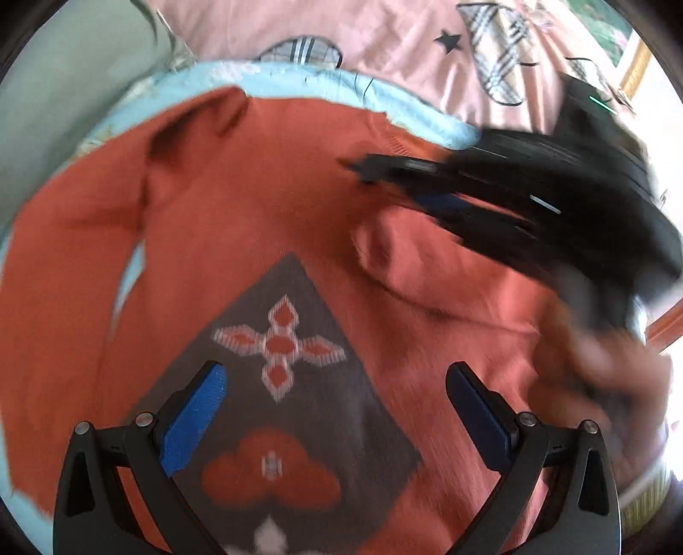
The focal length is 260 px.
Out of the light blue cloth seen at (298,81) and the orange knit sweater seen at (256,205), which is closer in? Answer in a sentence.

The orange knit sweater is closest.

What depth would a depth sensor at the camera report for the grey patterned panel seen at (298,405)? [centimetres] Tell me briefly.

13.9 cm.

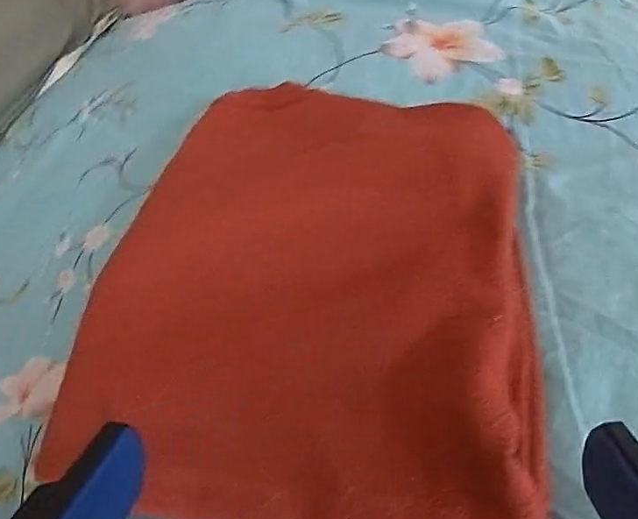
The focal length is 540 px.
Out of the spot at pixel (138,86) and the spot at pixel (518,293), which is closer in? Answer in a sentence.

The spot at pixel (518,293) is closest.

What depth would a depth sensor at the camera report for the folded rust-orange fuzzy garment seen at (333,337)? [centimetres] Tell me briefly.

23.6 cm.

